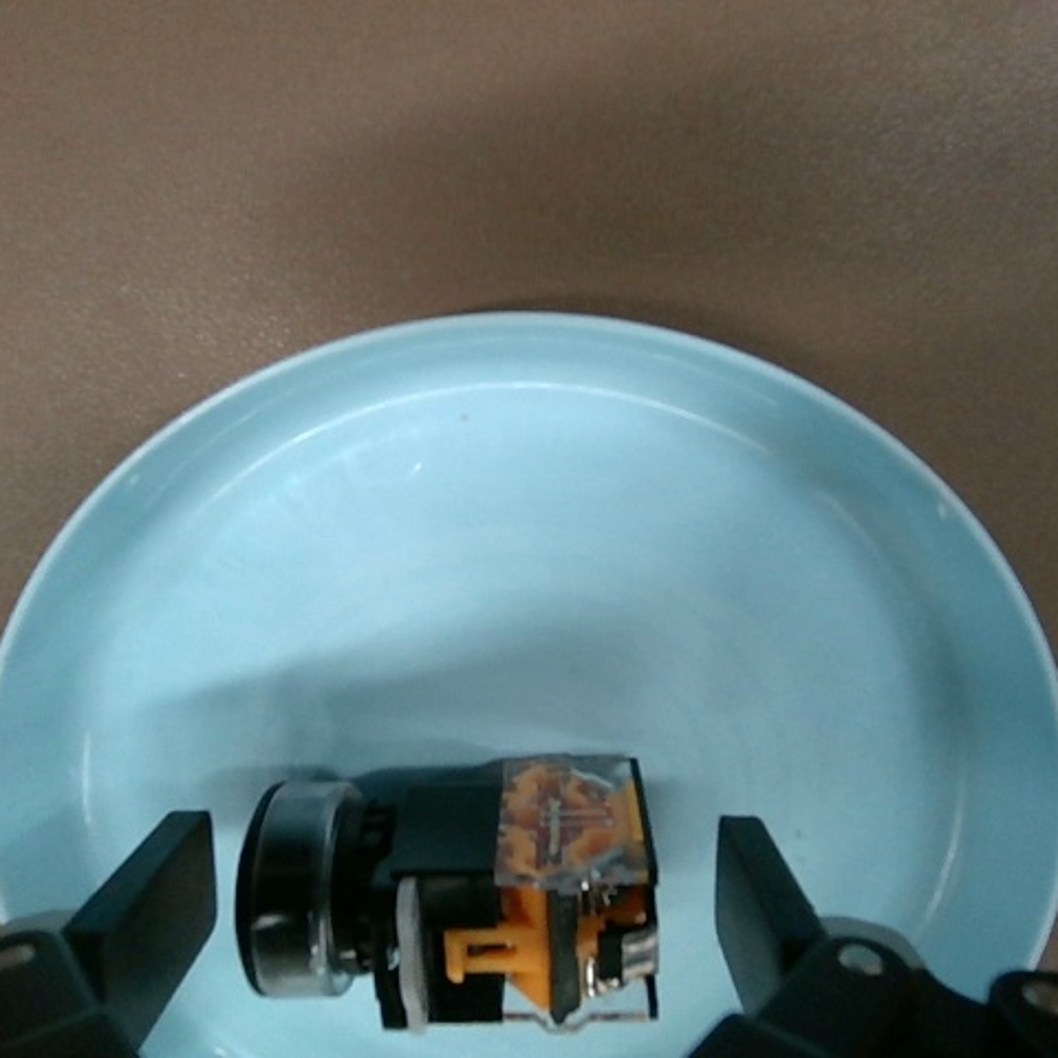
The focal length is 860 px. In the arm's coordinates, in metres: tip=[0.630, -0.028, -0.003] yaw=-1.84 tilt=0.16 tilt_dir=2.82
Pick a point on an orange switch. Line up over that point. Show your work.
Orange switch: at (512, 895)
Spot straight below the gripper: (464, 861)
Error right in the picture ≈ 0.010 m
Error up in the picture ≈ 0.015 m (measured parallel to the ground, though from here the point appears below the landing spot)
Picture right, in the arm's axes = (cos(yaw), sin(yaw)) = (cos(-1.84), sin(-1.84)) = (-0.266, -0.964)
Picture up, in the arm's axes = (-sin(yaw), cos(yaw)) = (0.964, -0.266)
Move = error right * picture right + error up * picture up = 0.010 * (-0.266, -0.964) + 0.015 * (0.964, -0.266) = (0.012, -0.014) m
Target = tip + move = (0.630, -0.028) + (0.012, -0.014) = (0.642, -0.042) m
Length of the move = sqrt(0.012^2 + (-0.014)^2) = 0.018 m
Already lined up (within 0.02 m)? 0.018 < 0.02, so yes
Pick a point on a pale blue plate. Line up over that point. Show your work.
Pale blue plate: at (534, 508)
Spot straight below the gripper: (464, 861)
Error right in the picture ≈ 0.015 m
Error up in the picture ≈ 0.070 m
Picture right, in the arm's axes = (cos(yaw), sin(yaw)) = (cos(-1.84), sin(-1.84)) = (-0.266, -0.964)
Picture up, in the arm's axes = (-sin(yaw), cos(yaw)) = (0.964, -0.266)
Move = error right * picture right + error up * picture up = 0.015 * (-0.266, -0.964) + 0.070 * (0.964, -0.266) = (0.063, -0.033) m
Target = tip + move = (0.630, -0.028) + (0.063, -0.033) = (0.693, -0.061) m
Length of the move = sqrt(0.063^2 + (-0.033)^2) = 0.071 m
Already lined up (within 0.02 m)? 0.071 >= 0.02, so no
